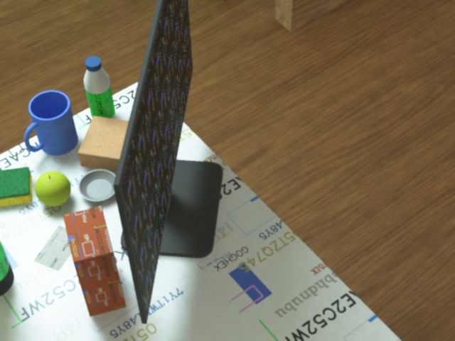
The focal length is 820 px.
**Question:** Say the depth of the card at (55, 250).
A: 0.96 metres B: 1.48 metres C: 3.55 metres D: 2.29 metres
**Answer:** B: 1.48 metres

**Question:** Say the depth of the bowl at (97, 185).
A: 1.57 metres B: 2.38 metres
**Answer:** A: 1.57 metres

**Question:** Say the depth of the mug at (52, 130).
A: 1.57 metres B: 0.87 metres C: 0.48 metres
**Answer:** A: 1.57 metres

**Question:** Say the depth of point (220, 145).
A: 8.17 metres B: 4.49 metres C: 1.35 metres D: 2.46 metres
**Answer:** D: 2.46 metres

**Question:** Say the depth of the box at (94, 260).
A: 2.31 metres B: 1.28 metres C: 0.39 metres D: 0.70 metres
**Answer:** B: 1.28 metres

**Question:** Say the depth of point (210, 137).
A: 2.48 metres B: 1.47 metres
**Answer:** A: 2.48 metres

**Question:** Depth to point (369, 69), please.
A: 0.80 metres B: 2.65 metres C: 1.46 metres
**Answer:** B: 2.65 metres

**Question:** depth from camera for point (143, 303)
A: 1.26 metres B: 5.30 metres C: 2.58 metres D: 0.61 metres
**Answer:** A: 1.26 metres

